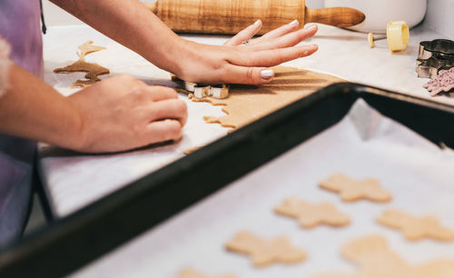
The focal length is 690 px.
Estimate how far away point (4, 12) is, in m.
0.743
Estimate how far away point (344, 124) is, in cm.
68.3
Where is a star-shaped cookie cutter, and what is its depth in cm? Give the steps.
Position in the image: (202, 89)
Opposite edges: (172, 79), (228, 94)
Size in the image = sqrt((228 - 172)^2 + (94 - 79)^2) = 58 px
Real size: about 7.0 cm
Depth = focal length * real size / size in the image = 690 * 7.0 / 58 = 83.3 cm
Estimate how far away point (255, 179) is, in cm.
62.8
